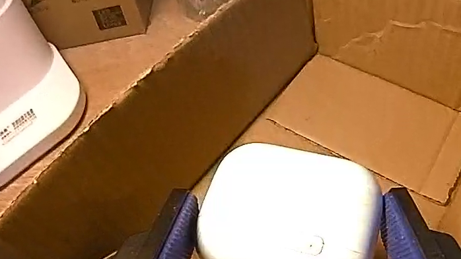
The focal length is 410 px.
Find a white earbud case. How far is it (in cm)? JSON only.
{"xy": [289, 221], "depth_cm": 10.4}
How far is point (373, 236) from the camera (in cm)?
10.4
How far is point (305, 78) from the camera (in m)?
0.23
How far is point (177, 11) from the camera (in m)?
0.29
